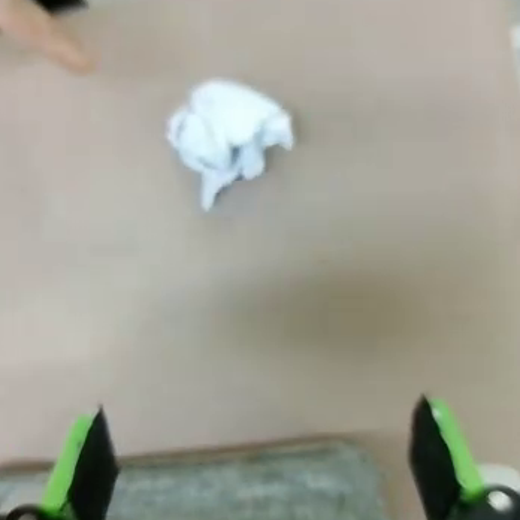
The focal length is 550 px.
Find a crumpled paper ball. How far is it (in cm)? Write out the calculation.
Location: (230, 136)
Endpoints: (181, 160), (274, 100)
Apparent size = √((274 - 181)² + (160 - 100)²) = 111 px
Actual size ≈ 5.7 cm
Depth = focal length × actual size / apparent size = 550 × 5.7 / 111 = 28.2 cm
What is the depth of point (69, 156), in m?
0.30
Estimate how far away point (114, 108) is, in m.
0.30
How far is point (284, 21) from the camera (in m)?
0.28
